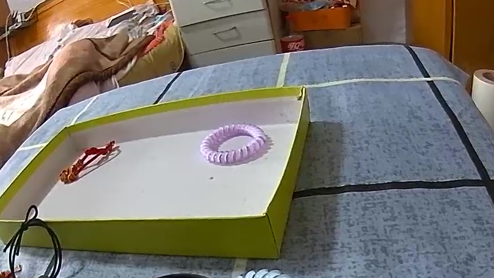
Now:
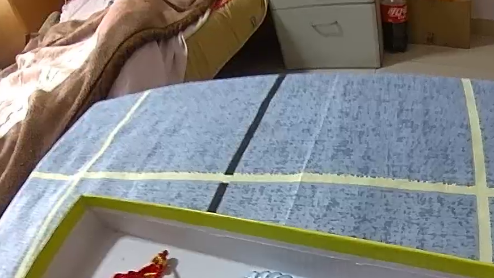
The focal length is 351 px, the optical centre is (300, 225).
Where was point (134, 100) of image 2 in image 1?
[88, 101]
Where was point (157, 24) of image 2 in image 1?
[94, 68]
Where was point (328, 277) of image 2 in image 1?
[191, 124]
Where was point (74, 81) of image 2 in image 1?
[31, 113]
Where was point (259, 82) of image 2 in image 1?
[168, 76]
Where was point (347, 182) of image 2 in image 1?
hidden
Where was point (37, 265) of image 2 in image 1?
[38, 158]
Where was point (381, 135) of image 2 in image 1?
[229, 82]
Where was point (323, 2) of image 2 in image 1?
[230, 44]
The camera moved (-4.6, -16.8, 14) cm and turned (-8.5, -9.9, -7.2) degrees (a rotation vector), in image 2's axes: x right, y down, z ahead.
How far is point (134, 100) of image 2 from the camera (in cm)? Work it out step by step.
Same point in image 1: (88, 101)
Lens distortion: too large to triangulate
Depth by eye ≈ 33.1 cm
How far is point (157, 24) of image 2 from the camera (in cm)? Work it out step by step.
Same point in image 1: (94, 68)
Lens distortion: too large to triangulate
Depth by eye ≈ 72.8 cm
